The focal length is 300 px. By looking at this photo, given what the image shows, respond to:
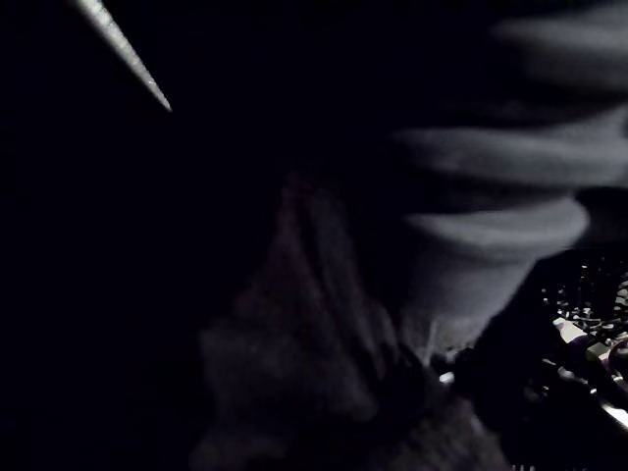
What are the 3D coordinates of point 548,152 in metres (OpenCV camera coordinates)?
(0.061, -0.025, 0.082)

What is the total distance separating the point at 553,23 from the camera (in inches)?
2.54

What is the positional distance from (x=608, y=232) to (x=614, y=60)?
0.08m

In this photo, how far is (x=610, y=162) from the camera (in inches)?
3.40

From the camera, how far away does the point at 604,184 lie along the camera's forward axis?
9.2 cm

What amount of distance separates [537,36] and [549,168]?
0.03 meters

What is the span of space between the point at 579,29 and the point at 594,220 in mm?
79

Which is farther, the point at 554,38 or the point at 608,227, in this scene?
the point at 608,227

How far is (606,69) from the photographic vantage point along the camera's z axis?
2.72 inches

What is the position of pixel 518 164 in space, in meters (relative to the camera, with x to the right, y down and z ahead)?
(0.053, -0.021, 0.082)

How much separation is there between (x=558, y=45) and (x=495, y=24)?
0.01 m

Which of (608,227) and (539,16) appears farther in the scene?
(608,227)

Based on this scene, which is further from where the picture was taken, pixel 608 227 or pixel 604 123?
pixel 608 227

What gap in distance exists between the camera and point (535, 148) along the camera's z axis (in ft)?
0.27

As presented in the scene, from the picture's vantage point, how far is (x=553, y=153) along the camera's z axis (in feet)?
0.27

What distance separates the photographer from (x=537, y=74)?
2.77 inches

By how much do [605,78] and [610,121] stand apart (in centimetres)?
1.9

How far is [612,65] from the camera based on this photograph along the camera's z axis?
0.07 m

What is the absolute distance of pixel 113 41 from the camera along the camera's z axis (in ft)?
0.31

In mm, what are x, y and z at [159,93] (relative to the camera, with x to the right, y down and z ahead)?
(-56, -51, 102)
